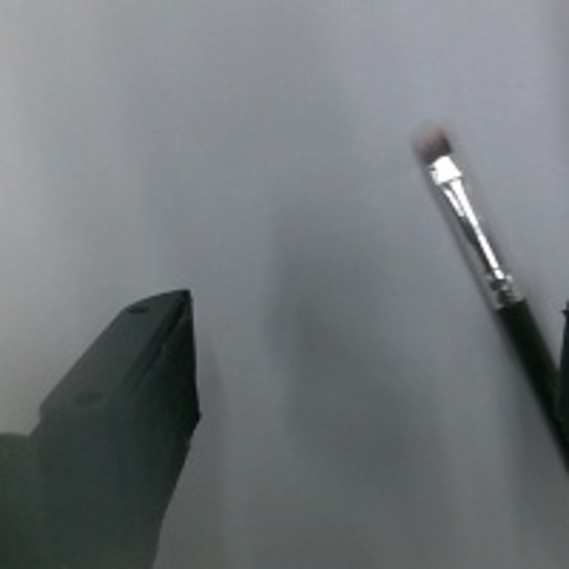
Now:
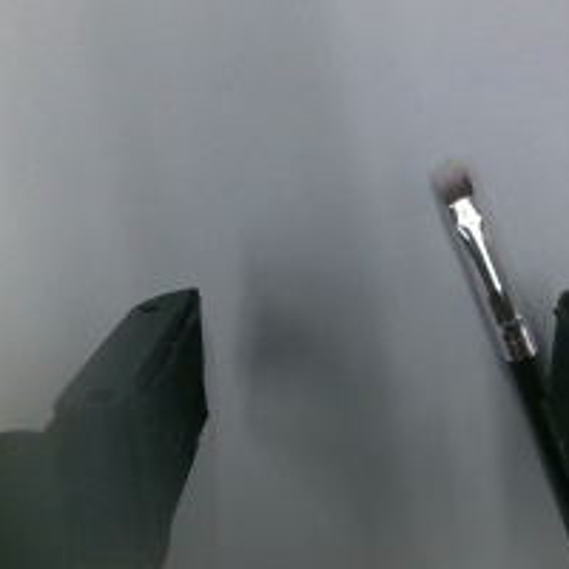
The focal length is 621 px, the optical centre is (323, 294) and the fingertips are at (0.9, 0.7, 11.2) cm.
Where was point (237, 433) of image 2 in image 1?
[249, 416]
